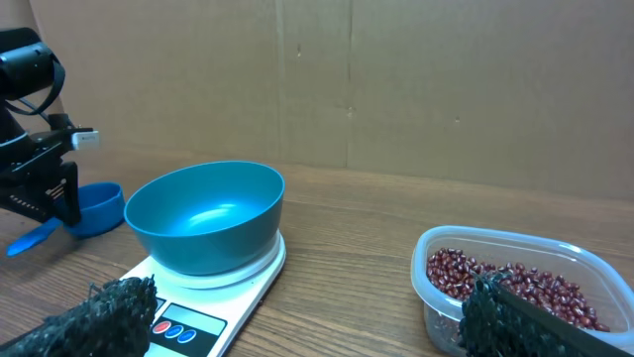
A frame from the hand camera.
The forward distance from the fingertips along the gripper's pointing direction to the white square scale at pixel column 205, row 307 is 0.155 m.
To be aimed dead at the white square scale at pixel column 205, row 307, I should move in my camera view down.
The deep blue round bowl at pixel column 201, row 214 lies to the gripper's left.
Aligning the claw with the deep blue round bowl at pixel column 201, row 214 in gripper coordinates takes 0.149 m to the left and 0.147 m down.
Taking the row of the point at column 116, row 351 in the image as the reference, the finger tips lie above it.
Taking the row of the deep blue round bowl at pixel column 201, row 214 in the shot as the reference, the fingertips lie below it.
